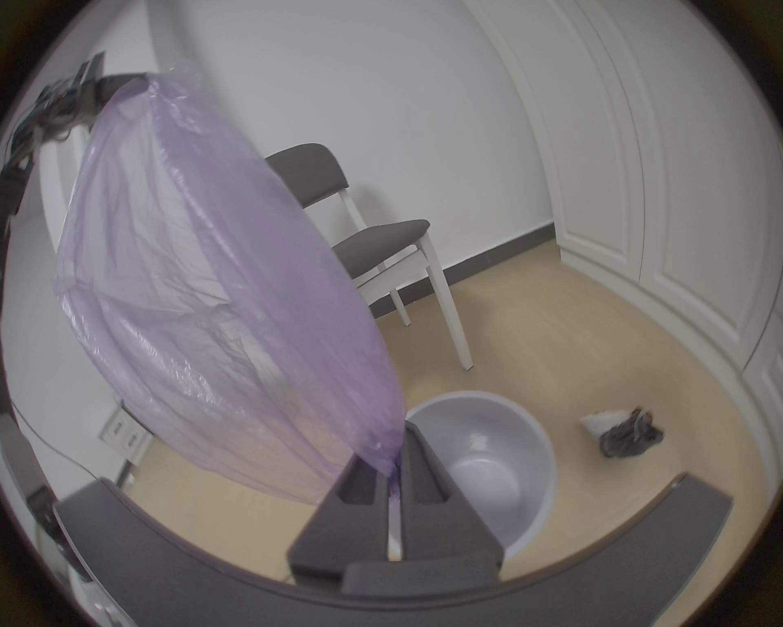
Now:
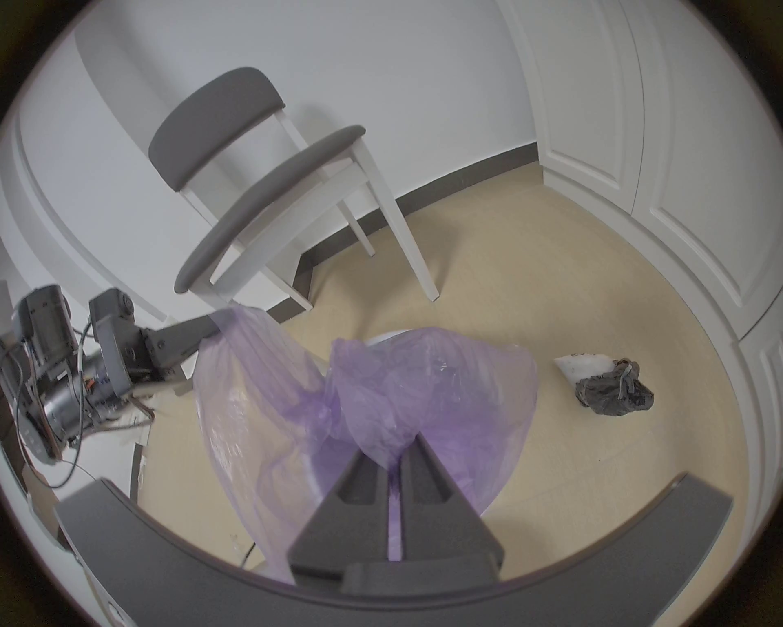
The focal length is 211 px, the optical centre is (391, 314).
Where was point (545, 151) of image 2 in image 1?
[562, 233]
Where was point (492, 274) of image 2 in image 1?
[520, 346]
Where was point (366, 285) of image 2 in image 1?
[403, 351]
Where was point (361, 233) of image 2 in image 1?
[400, 303]
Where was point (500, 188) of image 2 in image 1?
[522, 267]
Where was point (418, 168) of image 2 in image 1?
[452, 249]
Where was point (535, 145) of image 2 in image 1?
[552, 227]
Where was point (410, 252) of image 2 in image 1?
[453, 326]
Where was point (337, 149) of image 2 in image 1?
[408, 240]
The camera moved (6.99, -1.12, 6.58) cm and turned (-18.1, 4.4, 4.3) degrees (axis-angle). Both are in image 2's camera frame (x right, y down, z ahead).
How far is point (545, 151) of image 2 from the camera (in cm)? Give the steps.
Match in image 1: (562, 233)
Lens distortion: too large to triangulate
Depth: about 49.7 cm
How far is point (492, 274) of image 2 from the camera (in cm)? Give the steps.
Match in image 1: (520, 346)
Lens distortion: too large to triangulate
Depth: about 52.7 cm
